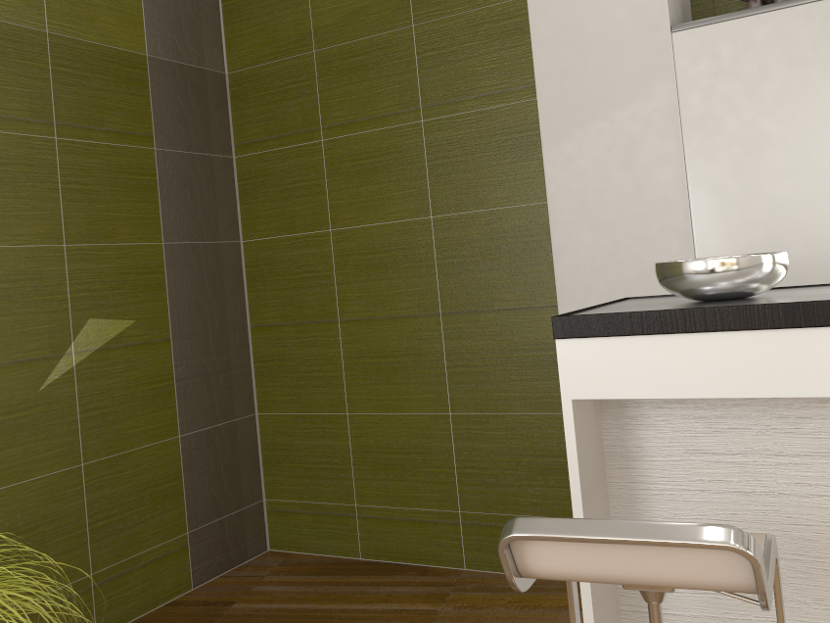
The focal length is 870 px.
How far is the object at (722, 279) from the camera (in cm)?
216.9
